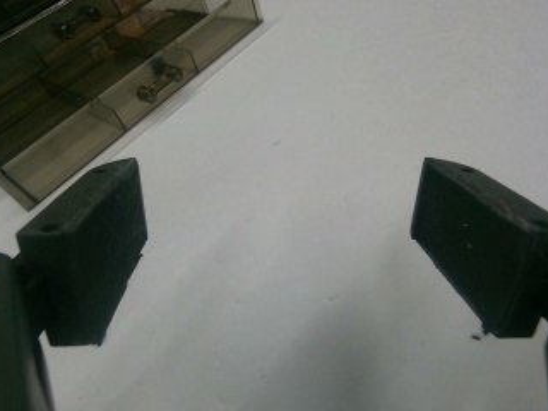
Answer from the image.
Question: please estimate depth for point (487,187)
(in centimetres)
Answer: 8.8

Question: Please report the distance between the lens and point (240,110). (in centimetres)
Answer: 23.2

Question: Depth of point (353,53) from the viewer? (in centimetres)
Answer: 24.3

Question: Does point (494,173) appear deeper in the image than point (543,259)? Write 1 for yes and 0 for no.
Answer: 1

Question: delta depth point (394,127) vs point (540,141)? (in centimetres)
Answer: 2.7

